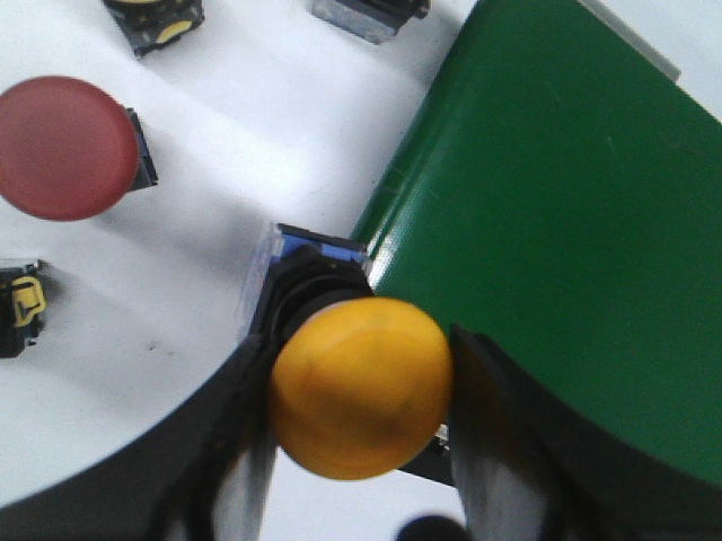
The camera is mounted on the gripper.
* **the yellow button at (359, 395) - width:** 0.037 meters
